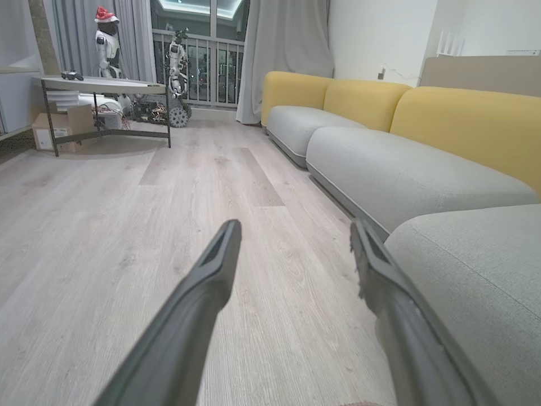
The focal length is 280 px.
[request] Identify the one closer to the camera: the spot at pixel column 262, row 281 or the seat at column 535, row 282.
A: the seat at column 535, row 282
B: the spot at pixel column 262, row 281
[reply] A
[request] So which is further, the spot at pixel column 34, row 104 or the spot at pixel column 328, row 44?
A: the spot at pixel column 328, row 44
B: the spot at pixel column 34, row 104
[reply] A
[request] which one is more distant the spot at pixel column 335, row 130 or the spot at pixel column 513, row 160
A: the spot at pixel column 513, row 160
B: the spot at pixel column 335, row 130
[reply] B
